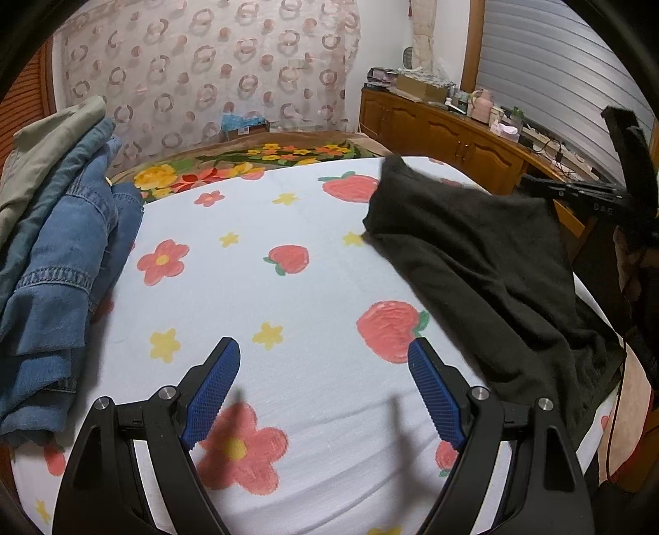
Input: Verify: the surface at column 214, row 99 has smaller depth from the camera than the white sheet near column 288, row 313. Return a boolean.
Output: False
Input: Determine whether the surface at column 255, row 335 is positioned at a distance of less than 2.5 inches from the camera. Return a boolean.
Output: False
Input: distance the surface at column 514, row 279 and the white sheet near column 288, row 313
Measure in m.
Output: Roughly 0.178 meters.
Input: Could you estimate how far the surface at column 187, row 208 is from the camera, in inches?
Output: 9.5 inches or so.
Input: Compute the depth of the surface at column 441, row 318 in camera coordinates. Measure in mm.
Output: I'd say 169 millimeters.
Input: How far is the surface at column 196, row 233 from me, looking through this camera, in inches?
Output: 8.4 inches or so.
